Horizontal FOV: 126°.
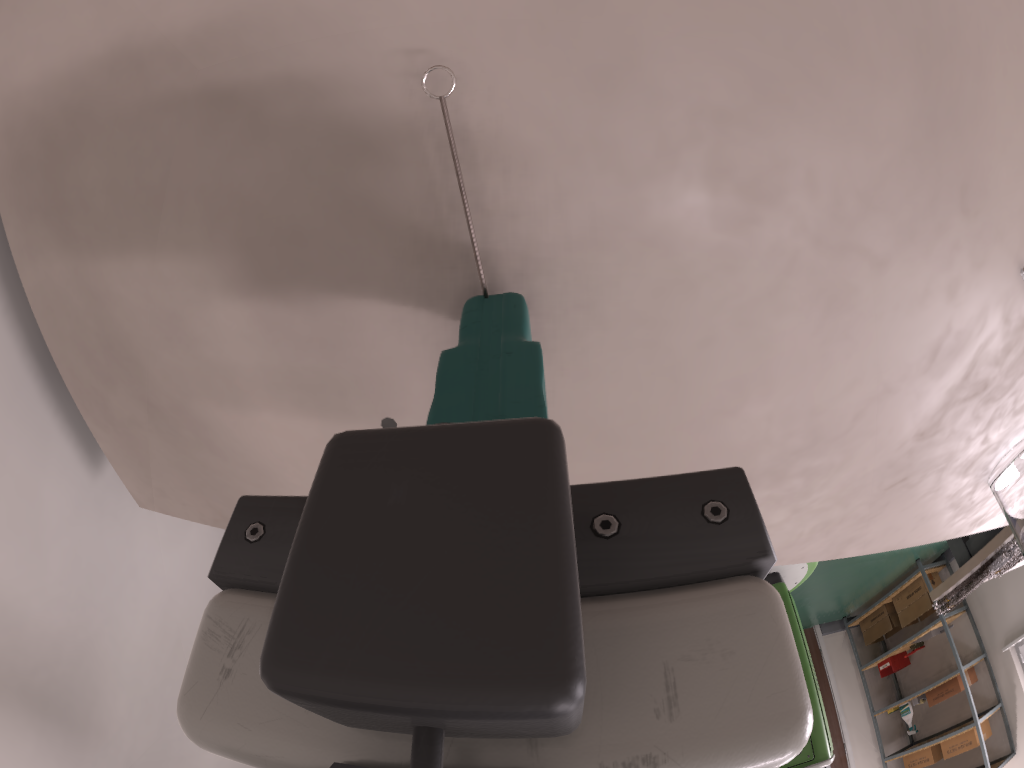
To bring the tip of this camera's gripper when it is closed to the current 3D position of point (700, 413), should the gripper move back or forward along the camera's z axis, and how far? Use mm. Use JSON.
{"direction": "forward", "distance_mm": 54}

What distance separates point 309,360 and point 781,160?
0.20 metres

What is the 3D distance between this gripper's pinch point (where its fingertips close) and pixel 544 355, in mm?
38

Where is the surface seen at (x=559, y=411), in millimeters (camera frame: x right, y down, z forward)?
(22, 12, 210)

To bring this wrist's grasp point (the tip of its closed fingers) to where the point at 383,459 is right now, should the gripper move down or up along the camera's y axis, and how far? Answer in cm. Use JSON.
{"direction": "down", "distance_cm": 2.8}

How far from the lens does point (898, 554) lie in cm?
203.3

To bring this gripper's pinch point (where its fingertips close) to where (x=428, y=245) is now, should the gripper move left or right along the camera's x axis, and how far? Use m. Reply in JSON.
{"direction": "left", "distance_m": 0.025}

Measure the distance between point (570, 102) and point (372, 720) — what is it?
15.4 cm

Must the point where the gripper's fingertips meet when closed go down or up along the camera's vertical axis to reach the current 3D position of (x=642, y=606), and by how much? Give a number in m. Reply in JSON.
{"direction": "down", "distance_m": 0.049}

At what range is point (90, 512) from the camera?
10.77 inches

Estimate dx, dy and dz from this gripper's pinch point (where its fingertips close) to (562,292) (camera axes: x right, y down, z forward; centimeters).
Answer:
(2.3, -1.5, 1.3)

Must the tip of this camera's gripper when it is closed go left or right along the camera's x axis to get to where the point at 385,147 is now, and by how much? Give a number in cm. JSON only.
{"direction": "left", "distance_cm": 3.7}

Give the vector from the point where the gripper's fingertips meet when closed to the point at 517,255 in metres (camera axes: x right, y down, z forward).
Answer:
(0.006, -0.027, 0.004)

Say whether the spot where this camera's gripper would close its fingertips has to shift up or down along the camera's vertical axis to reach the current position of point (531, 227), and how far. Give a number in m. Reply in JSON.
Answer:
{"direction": "up", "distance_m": 0.035}

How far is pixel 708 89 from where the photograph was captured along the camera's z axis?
0.12 meters

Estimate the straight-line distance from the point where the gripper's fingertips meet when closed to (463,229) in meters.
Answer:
0.04

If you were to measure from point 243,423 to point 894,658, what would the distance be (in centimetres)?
405.3

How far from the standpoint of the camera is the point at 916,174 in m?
0.13

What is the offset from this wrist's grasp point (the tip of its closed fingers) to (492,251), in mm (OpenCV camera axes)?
(-3, -28, 3)

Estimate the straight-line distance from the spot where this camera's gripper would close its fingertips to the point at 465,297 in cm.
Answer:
2.4
